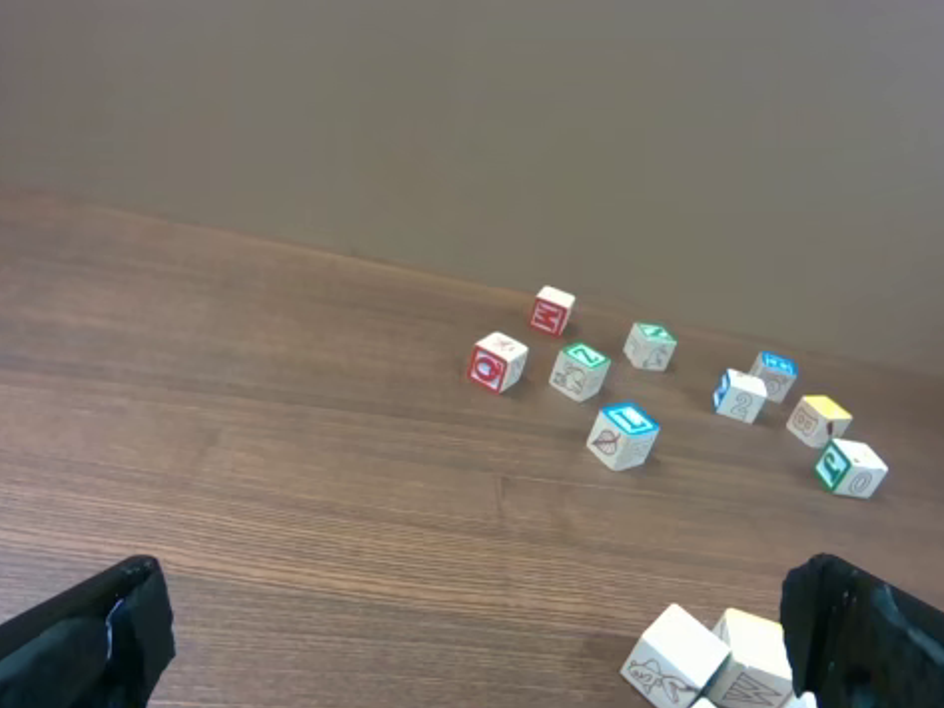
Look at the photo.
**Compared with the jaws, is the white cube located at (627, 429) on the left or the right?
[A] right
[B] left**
[A] right

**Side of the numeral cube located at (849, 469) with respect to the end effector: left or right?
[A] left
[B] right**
[B] right

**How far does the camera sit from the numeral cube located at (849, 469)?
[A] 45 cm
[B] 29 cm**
[A] 45 cm

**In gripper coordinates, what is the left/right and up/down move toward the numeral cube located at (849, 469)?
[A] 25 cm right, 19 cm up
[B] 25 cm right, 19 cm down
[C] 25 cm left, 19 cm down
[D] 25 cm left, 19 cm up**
[B] 25 cm right, 19 cm down

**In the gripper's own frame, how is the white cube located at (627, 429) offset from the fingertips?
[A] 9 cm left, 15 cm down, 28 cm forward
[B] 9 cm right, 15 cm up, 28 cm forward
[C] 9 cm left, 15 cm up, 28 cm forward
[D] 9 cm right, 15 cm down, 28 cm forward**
[D] 9 cm right, 15 cm down, 28 cm forward

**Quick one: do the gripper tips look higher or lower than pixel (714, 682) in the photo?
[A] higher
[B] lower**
[A] higher

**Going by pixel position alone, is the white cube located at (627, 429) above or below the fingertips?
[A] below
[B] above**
[B] above

